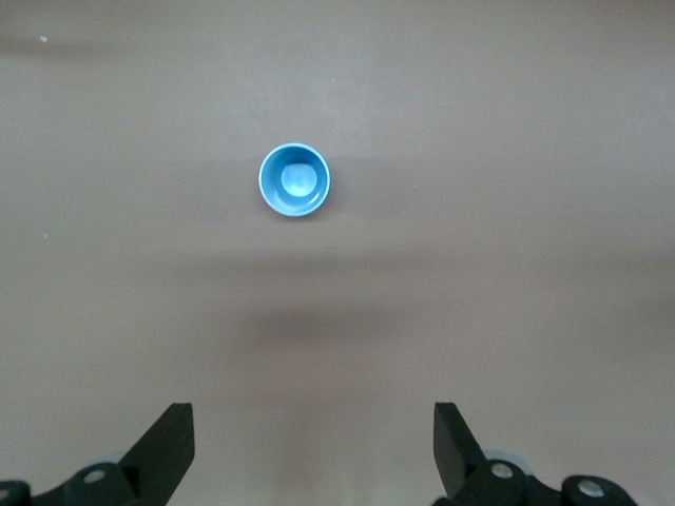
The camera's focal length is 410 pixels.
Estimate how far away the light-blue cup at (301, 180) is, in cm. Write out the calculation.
Actual span ~ 8.3 cm
Endpoints: (258, 180), (329, 180)
Span in pixels = 329 - 258 = 71 px
Distance = focal length * actual span / span in pixels = 410 * 8.3 / 71 = 47.9 cm
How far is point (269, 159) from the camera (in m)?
0.482
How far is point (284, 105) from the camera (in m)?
0.537
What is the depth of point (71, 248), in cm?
55.5
